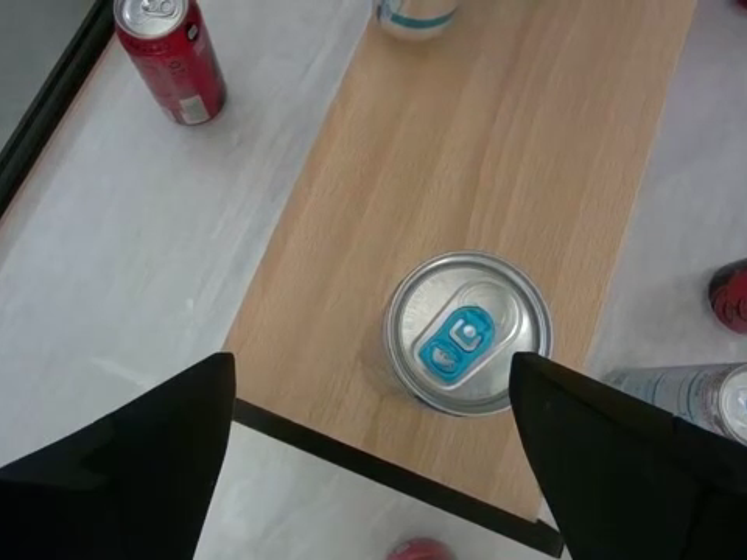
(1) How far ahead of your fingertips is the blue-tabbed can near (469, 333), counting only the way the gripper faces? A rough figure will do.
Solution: Only counting the approach direction, the blue-tabbed can near (469, 333) is forward of the fingertip plane by 5 cm.
